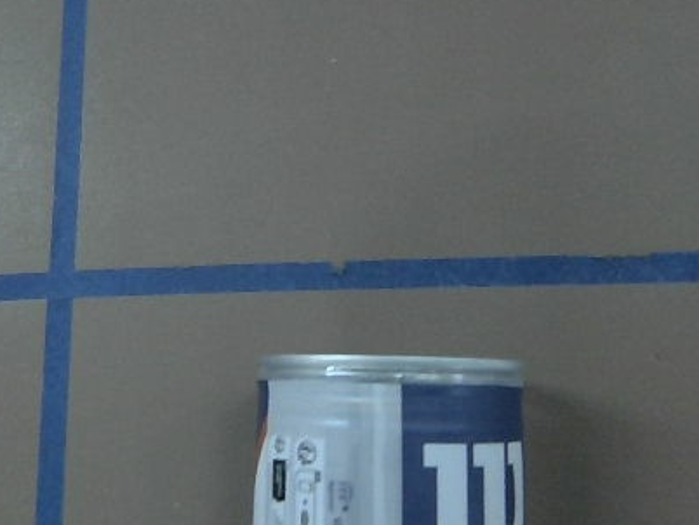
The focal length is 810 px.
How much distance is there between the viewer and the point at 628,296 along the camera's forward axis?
273 millimetres

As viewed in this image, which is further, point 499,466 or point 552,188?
point 552,188

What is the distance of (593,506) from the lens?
26.5 cm

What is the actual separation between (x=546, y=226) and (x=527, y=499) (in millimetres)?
89

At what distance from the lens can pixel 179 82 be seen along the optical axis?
0.987 feet

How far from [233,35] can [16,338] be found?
0.459 feet

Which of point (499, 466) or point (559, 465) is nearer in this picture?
point (499, 466)

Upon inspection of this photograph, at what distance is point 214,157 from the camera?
0.295m

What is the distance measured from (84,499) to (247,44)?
0.176m

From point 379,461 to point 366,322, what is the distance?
0.279 ft

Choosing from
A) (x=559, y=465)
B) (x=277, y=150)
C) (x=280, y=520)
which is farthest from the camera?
(x=277, y=150)

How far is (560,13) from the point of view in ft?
0.947

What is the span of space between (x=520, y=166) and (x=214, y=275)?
114 millimetres

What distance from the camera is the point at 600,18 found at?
287mm

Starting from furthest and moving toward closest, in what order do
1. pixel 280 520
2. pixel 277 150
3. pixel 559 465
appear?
1. pixel 277 150
2. pixel 559 465
3. pixel 280 520

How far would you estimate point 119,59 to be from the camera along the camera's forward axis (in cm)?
30.5

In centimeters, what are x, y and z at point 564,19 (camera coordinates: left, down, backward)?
(-7.6, -8.6, -28.8)

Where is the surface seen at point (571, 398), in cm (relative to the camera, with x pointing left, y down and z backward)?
(-7.1, 4.4, -27.0)

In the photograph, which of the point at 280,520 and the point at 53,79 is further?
the point at 53,79

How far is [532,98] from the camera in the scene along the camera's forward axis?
28.5cm

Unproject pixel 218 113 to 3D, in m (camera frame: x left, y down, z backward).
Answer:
(0.049, -0.056, -0.297)

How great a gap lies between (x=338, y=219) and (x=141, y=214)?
7.4 centimetres

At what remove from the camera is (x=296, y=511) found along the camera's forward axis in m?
0.205
